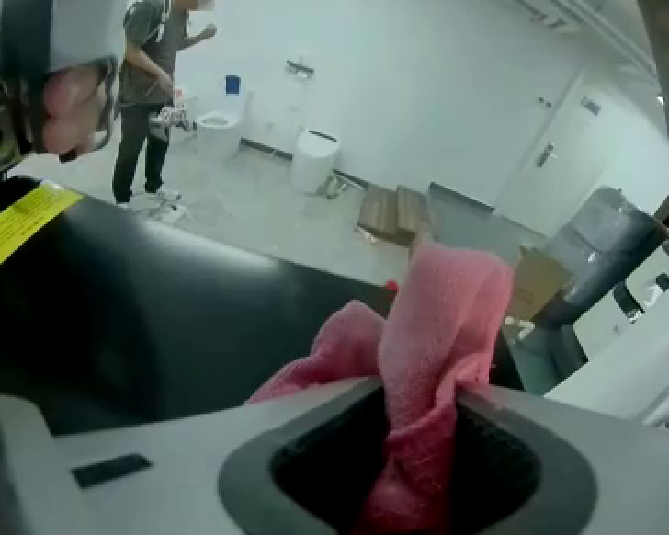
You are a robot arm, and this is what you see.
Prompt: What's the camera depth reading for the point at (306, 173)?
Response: 2.68 m.

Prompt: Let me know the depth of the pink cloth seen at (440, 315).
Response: 0.10 m.

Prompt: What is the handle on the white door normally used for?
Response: Opening and closing the door

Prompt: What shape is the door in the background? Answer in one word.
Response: Rectangular

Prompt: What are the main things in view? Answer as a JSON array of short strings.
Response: ["pink cloth", "gripper", "black surface", "yellow label", "person standing", "toilets", "cardboard boxes", "white door", "large wrapped grey object"]

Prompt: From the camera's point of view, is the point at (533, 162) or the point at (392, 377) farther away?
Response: The point at (533, 162).

